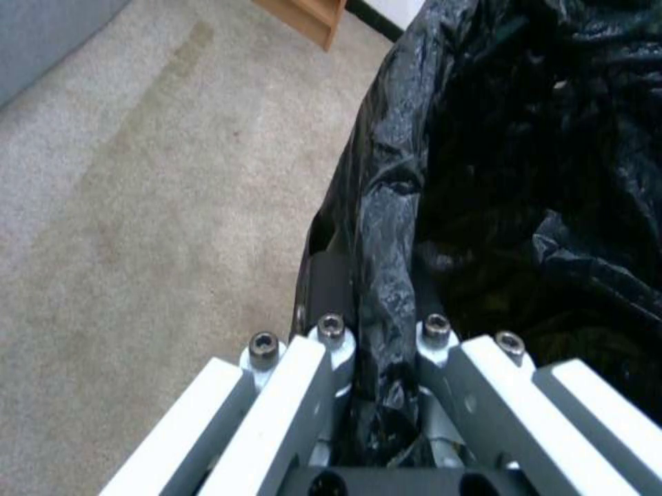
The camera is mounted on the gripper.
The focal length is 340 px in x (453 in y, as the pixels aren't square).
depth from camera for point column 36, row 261 The camera is 0.41 m from point column 36, row 261.
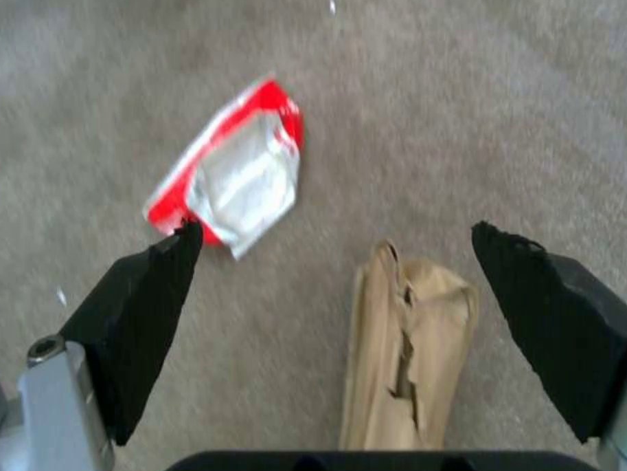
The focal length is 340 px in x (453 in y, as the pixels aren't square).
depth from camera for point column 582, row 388 The camera is 0.08 m from point column 582, row 388.
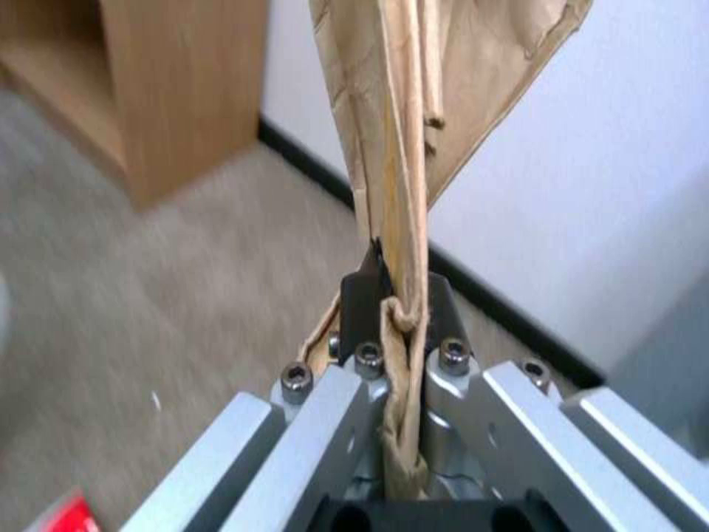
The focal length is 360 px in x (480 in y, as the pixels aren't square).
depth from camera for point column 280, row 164 The camera is 0.72 m from point column 280, row 164.
